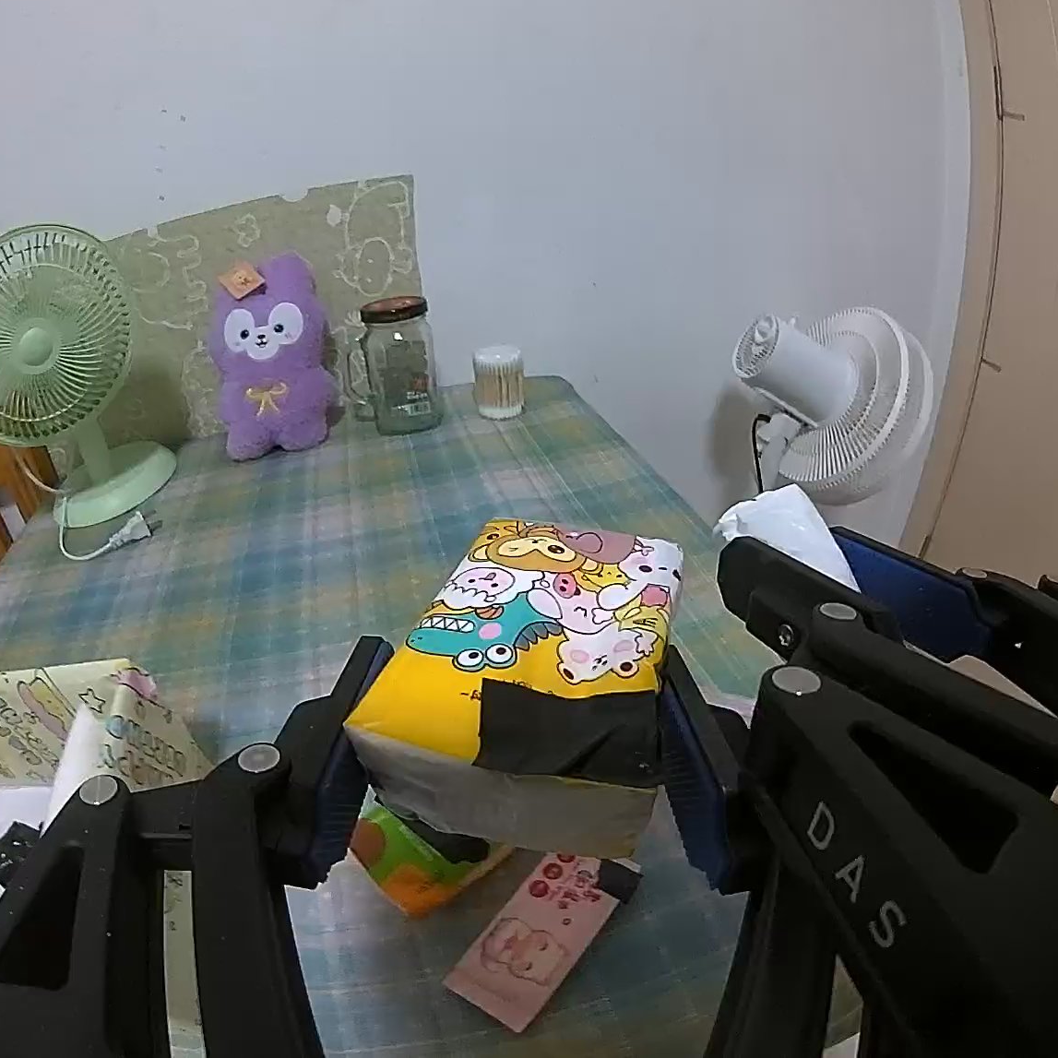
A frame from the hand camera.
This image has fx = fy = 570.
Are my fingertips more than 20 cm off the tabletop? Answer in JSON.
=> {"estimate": false}
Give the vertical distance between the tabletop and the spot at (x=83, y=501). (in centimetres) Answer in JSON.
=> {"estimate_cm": 1.9}
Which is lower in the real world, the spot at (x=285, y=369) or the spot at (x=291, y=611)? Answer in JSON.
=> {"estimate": "spot at (x=291, y=611)"}
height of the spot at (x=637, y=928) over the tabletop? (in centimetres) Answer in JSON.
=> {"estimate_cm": 0.0}
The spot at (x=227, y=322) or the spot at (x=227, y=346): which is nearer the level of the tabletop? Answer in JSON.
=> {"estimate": "spot at (x=227, y=346)"}
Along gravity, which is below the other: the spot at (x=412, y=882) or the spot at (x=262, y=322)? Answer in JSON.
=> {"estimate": "spot at (x=412, y=882)"}
